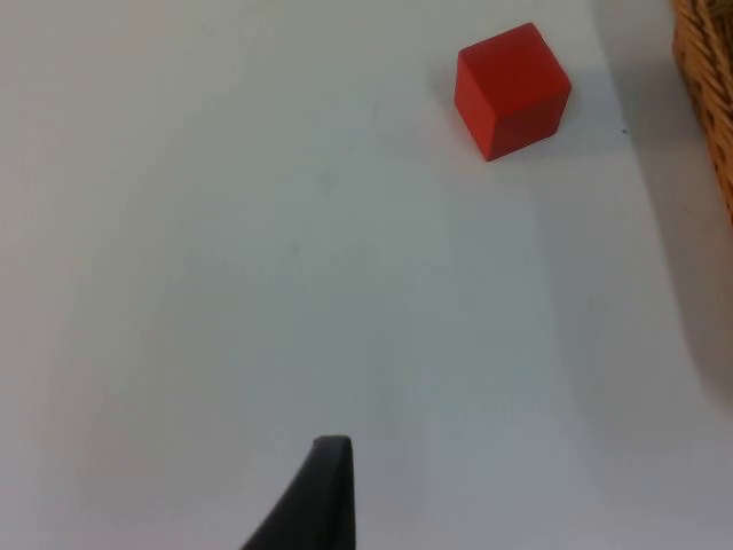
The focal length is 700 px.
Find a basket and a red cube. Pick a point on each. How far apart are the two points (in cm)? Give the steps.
Basket: at (703, 33), depth ≈ 37.8 cm
Red cube: at (512, 86), depth ≈ 39.2 cm
Difference in the image plane ≈ 10.2 cm
Depth difference = 39.2 - 37.8 = 1.4 cm
Total distance = √(difference in the image plane² + depth difference²) = √(10.2² + 1.4²) = 10.3 cm
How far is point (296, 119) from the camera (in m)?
0.449
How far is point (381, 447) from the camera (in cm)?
37.0
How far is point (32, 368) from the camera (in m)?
0.397
